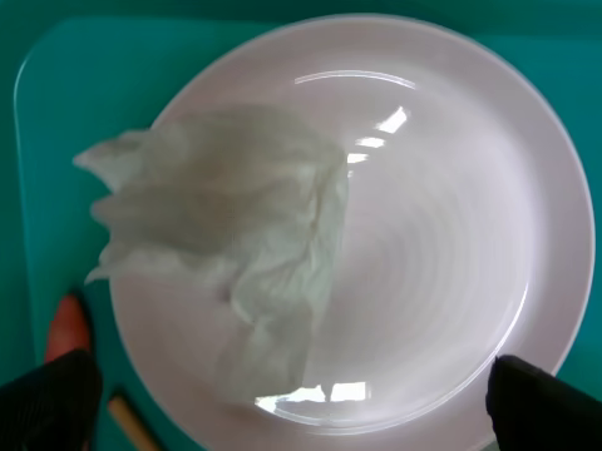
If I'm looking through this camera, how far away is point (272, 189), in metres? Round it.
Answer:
approximately 0.15 metres
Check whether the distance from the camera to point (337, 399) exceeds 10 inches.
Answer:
nope
